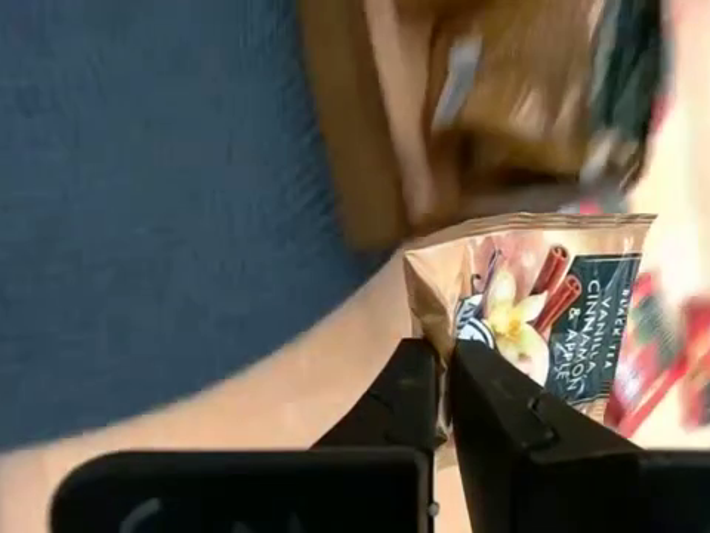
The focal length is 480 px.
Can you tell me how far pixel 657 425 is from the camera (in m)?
0.267

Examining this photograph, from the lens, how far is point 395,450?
1.41 inches

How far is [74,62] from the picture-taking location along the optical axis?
0.144 metres

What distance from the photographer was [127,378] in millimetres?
150

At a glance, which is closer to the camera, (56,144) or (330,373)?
(56,144)

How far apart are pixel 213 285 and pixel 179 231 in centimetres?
2.0

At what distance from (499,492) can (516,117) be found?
4.76 inches

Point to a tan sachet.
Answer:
(546, 320)

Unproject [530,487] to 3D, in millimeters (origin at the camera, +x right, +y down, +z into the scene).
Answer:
(21, 26, 55)

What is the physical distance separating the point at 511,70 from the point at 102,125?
0.126 meters

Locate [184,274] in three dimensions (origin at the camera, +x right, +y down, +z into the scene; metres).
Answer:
(-0.054, 0.003, 0.157)

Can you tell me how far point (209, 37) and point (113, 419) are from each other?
0.404ft

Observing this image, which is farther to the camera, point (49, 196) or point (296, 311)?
point (296, 311)

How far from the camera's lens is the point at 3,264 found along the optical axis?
0.137 m

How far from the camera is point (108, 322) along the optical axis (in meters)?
0.148

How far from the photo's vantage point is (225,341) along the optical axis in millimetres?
162

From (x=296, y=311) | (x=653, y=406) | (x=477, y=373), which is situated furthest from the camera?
(x=653, y=406)

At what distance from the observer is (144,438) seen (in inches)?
5.99
